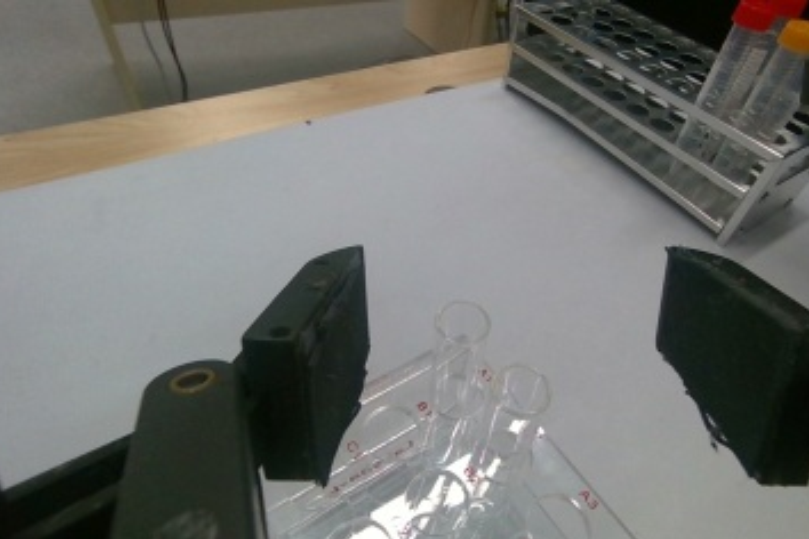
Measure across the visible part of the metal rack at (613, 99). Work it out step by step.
Physical span ≈ 25.1 cm
Edge pixels: (513, 44), (801, 188)
Span in pixels = √((801 − 513)² + (188 − 44)²) = 322 px
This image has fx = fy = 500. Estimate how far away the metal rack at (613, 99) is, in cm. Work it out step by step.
Distance = focal length × physical span ÷ span in pixels = 500 × 25.1 ÷ 322 = 39.0 cm
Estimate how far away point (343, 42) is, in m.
2.12
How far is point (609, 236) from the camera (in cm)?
33.1
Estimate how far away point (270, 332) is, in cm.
7.1
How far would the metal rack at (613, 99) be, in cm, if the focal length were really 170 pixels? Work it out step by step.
Distance = focal length × physical span ÷ span in pixels = 170 × 25.1 ÷ 322 = 13.3 cm
